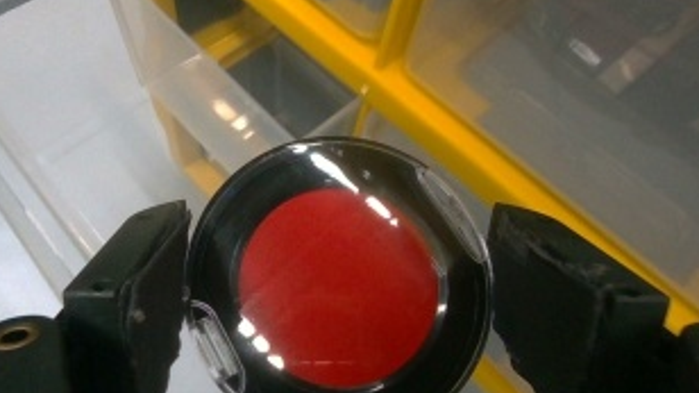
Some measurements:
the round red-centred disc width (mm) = 33
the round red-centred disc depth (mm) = 84
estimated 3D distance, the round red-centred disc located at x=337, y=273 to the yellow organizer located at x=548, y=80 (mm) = 68
